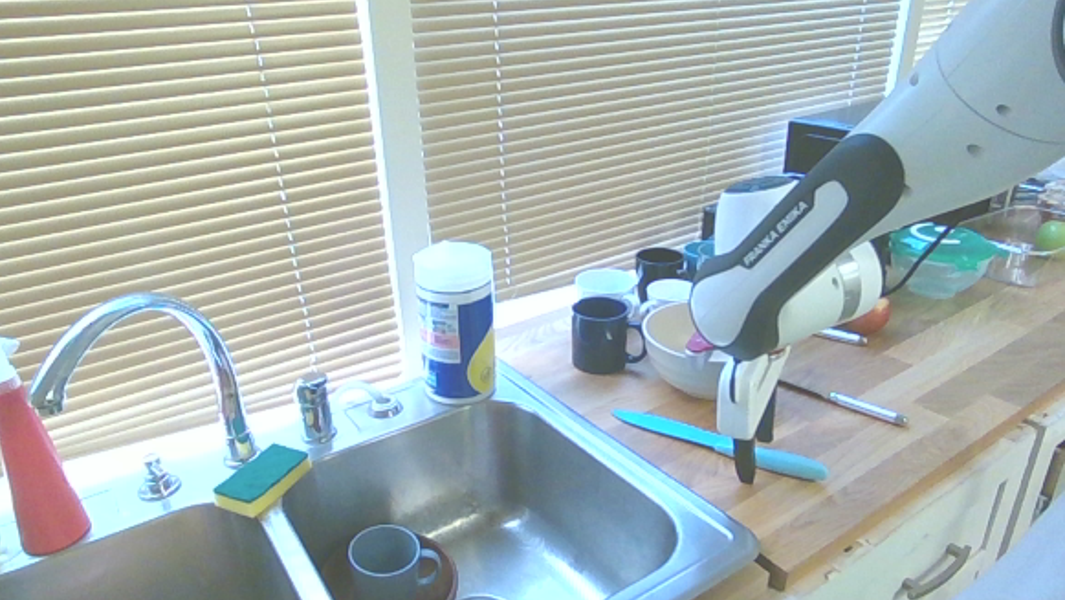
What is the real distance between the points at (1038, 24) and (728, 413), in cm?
44.8
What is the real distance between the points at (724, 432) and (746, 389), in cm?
5.6
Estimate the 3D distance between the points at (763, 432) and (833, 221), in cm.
44.8
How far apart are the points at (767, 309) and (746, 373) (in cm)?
16.2
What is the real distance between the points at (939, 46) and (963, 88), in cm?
3.8
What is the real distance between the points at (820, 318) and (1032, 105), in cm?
25.7
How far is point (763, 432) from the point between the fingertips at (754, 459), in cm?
4.2
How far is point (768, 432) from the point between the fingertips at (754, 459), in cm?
4.3
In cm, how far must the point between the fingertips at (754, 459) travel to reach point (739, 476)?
4.9
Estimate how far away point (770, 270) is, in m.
0.586
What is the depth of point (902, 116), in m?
0.488
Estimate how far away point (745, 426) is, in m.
0.751
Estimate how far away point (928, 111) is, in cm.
47.3
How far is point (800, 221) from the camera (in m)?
0.550
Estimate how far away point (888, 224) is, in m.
0.513
